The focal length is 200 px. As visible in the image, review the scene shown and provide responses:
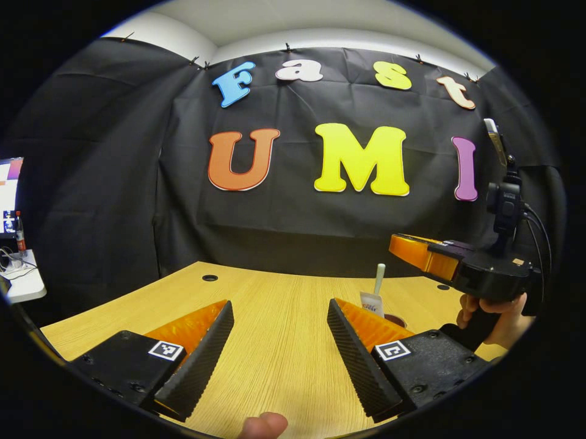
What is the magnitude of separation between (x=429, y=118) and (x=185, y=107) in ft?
3.560

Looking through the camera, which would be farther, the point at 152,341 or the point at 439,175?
the point at 439,175

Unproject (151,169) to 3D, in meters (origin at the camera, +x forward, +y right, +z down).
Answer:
(0.618, -0.570, -0.239)

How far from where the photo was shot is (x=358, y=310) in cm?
12.2

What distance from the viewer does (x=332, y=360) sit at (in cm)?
23.5

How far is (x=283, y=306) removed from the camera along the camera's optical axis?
0.423 meters

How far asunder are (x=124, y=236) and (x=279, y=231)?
0.596 meters

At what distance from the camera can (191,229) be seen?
2.346ft

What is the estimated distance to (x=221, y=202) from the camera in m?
0.703

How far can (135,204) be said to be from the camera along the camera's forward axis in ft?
1.857

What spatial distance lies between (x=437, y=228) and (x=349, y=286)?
1.391 ft

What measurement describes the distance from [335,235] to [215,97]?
89.0 cm

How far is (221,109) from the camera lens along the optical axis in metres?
0.708

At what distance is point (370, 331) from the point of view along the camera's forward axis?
0.092 m

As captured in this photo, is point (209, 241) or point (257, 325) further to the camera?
point (209, 241)

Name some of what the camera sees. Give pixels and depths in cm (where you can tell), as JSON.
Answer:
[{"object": "bench", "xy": [274, 305], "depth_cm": 42.9}, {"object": "toothbrush", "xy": [379, 278]}, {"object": "cup", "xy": [395, 319]}]

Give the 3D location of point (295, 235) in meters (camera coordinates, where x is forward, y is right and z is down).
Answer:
(0.677, 0.008, 0.064)

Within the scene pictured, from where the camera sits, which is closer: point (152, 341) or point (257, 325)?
point (152, 341)
